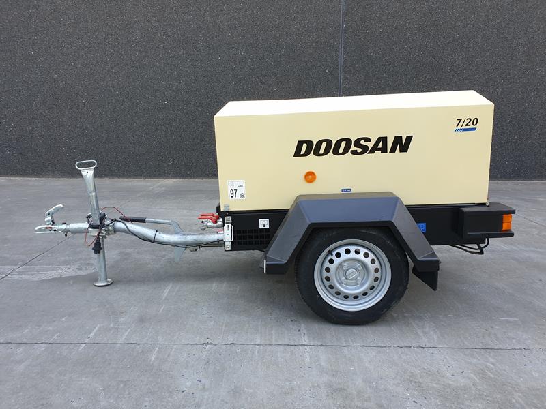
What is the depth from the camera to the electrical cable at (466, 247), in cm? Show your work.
Edge pixels: (449, 245), (489, 238)
Actual span across the line of sight ≈ 20.7 cm
Span in pixels = √((489 − 449)² + (245 − 238)²) = 41 px
Focal length ≈ 410 px
Distance = focal length × actual span / span in pixels = 410 × 20.7 / 41 = 207.0 cm
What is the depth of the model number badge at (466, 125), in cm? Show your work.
Edge pixels: (455, 125), (477, 124)
Actual span across the line of sight ≈ 10.8 cm
Span in pixels = √((477 − 455)² + (125 − 124)²) = 22 px
Distance = focal length × actual span / span in pixels = 410 × 10.8 / 22 = 201.3 cm
